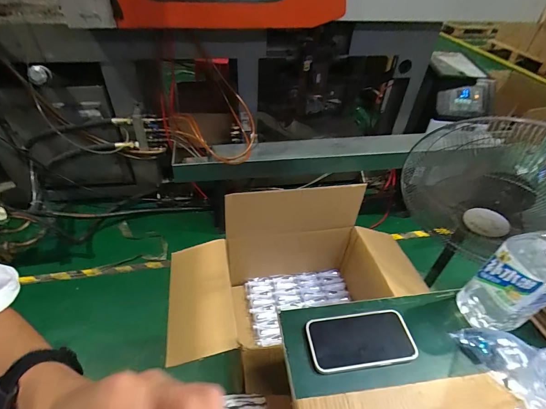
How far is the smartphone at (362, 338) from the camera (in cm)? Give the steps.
Edges: (308, 348), (410, 334)
Real size across the line of sight ≈ 16.6 cm
Apparent size = √((410 − 308)² + (348 − 334)²) = 103 px
Focal length ≈ 310 px
Distance = focal length × real size / apparent size = 310 × 16.6 / 103 = 50.0 cm
